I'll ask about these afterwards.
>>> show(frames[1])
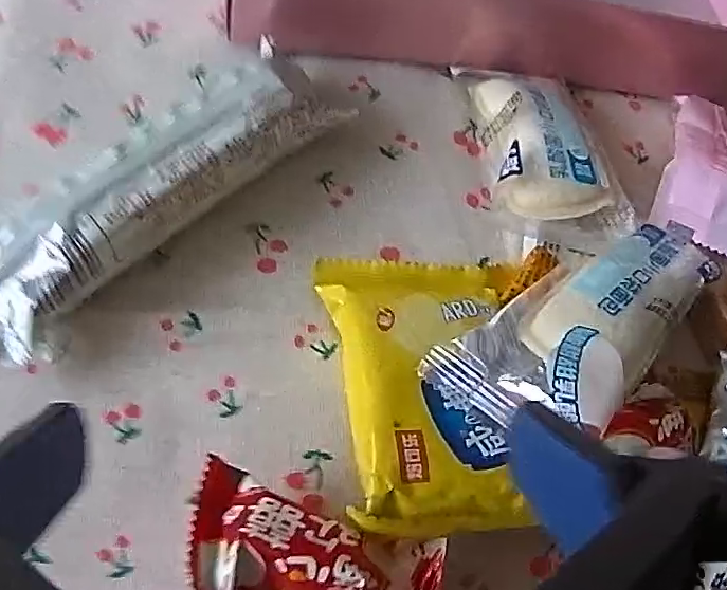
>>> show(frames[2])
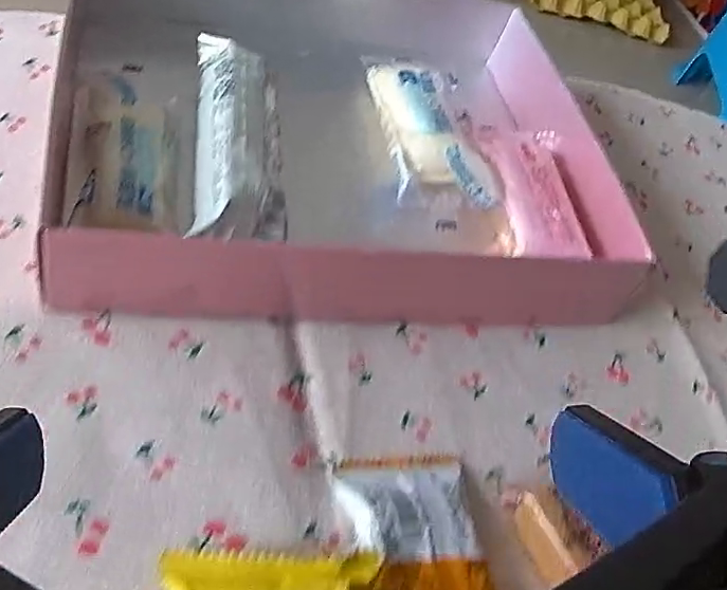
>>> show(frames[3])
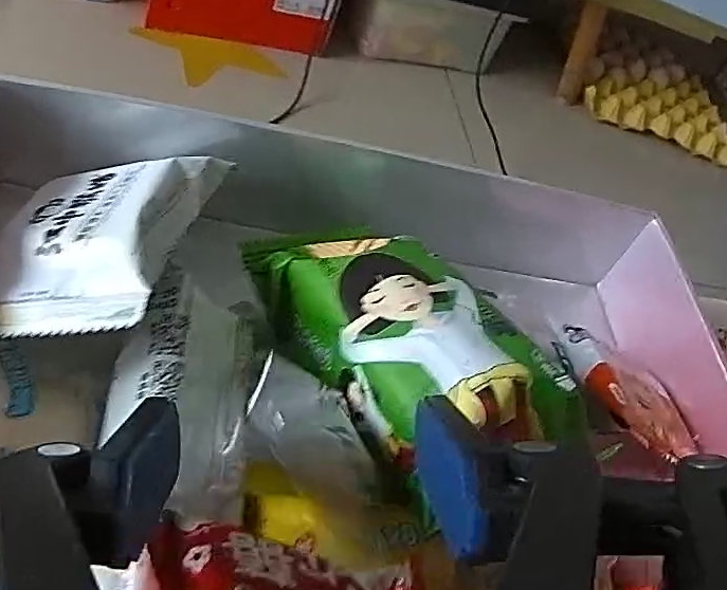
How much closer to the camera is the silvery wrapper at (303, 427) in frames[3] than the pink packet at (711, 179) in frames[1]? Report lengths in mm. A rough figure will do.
60
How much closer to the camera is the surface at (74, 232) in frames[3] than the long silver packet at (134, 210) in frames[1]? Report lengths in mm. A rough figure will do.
33
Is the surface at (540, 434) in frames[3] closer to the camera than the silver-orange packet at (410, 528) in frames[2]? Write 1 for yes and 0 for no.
1
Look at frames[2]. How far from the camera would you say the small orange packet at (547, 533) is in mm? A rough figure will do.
257
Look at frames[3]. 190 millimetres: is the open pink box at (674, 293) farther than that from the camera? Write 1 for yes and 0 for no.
1
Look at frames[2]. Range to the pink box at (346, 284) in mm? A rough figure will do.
288
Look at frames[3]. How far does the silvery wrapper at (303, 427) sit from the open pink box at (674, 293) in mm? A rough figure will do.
160
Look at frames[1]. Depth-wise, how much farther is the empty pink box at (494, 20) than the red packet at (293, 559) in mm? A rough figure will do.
103
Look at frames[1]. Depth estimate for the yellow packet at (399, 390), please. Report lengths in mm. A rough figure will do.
208
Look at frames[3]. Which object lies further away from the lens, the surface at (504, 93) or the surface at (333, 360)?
surface at (504, 93)
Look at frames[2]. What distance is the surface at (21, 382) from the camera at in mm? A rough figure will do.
249
